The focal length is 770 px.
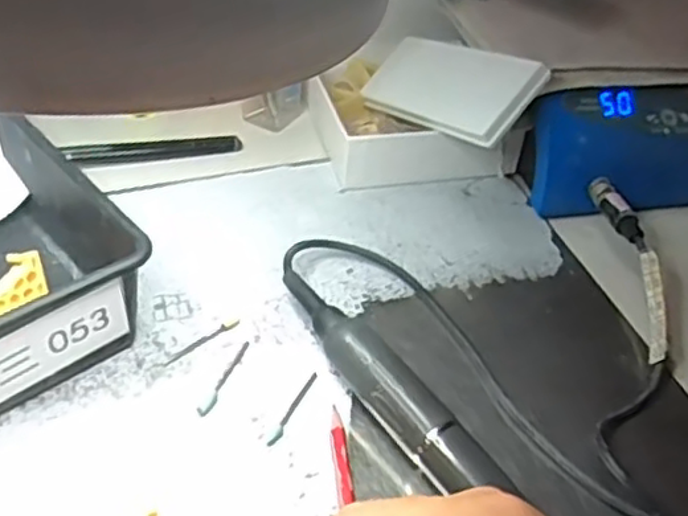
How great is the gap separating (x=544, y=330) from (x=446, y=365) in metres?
0.065

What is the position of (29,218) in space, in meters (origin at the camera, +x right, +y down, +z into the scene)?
(-0.186, -0.023, 0.460)

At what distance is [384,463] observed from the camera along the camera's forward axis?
1.170 feet

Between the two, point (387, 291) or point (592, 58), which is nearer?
point (387, 291)

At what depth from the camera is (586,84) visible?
1.579 feet

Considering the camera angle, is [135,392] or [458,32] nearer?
[135,392]

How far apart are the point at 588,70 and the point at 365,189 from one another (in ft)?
0.526

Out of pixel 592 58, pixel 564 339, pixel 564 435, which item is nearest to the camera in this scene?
pixel 564 435

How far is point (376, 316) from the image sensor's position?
42.9 cm

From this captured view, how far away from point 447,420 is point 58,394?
0.186 meters

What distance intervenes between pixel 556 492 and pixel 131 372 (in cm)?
21.3

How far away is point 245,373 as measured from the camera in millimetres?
389

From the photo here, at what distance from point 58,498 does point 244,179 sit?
9.60 inches

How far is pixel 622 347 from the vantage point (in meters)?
0.427

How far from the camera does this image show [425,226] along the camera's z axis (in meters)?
0.484

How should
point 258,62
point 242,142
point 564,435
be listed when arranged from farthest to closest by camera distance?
point 242,142, point 564,435, point 258,62

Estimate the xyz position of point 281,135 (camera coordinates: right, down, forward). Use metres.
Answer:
(-0.045, -0.087, 0.548)

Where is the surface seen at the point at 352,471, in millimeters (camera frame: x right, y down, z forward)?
(4, 98, 356)

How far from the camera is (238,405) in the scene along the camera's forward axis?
1.228 ft

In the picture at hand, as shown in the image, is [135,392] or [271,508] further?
[135,392]

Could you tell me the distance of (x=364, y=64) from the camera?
1.888ft

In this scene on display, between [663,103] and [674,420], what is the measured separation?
21.5 centimetres

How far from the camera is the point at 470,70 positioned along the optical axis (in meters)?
0.481
